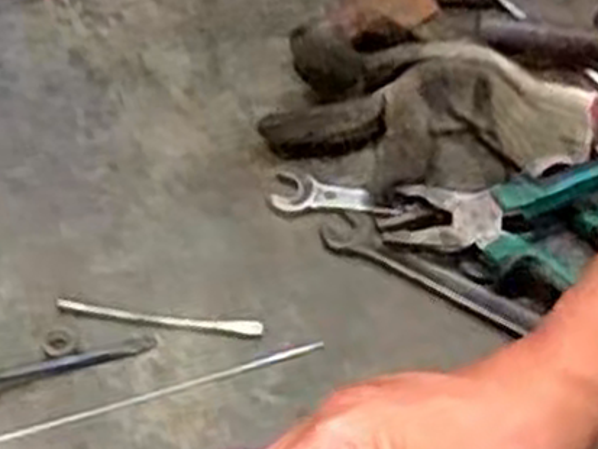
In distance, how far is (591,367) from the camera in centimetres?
41.5

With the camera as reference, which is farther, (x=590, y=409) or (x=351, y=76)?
(x=351, y=76)

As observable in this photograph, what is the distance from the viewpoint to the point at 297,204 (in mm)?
640

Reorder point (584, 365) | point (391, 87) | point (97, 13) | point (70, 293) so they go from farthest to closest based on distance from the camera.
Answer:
point (97, 13)
point (391, 87)
point (70, 293)
point (584, 365)

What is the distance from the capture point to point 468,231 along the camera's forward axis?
612 mm

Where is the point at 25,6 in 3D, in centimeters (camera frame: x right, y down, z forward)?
(-17.7, -14.1, 72.6)

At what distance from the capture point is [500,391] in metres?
0.42

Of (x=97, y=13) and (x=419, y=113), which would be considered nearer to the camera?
(x=419, y=113)

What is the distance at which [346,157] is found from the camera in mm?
657

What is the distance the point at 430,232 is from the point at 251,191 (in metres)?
0.10

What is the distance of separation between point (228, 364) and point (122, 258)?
8.6 cm

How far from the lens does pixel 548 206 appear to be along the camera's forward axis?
0.62m

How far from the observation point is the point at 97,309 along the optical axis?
0.58 metres

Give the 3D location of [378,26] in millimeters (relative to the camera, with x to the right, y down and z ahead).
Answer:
(48, -119, 691)

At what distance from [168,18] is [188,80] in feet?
0.19

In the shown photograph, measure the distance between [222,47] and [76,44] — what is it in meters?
0.09

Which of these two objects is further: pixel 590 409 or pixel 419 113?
pixel 419 113

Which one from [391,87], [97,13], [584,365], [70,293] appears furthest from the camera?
[97,13]

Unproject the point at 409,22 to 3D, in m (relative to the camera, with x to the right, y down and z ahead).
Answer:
(0.067, -0.123, 0.699)

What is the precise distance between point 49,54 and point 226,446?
0.956ft

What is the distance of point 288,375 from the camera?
1.870 ft

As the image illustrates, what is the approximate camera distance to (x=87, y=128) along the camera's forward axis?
661mm

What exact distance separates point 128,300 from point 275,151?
0.433 feet
